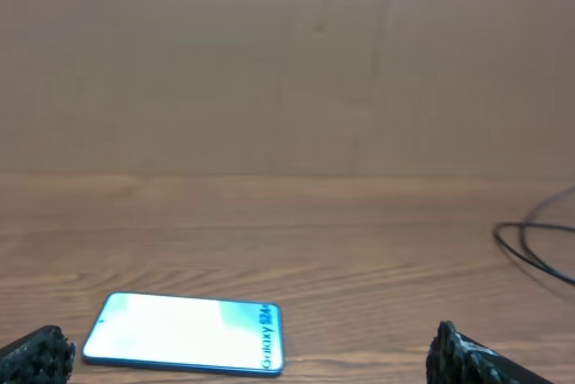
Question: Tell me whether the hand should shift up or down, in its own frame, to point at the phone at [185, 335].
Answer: For pointing at the phone at [185, 335], the required vertical shift in the gripper's own frame is down.

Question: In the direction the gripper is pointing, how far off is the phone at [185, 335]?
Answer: Ignoring sideways offset, the phone at [185, 335] is ahead of the fingertips along the gripper's axis by 168 mm.

